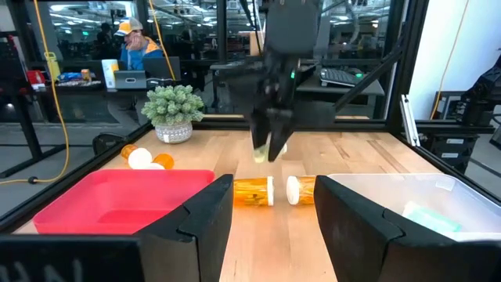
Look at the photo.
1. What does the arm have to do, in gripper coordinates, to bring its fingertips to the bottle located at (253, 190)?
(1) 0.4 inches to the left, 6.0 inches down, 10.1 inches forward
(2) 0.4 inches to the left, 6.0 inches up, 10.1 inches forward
1
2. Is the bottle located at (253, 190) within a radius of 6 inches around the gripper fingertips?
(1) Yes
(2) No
2
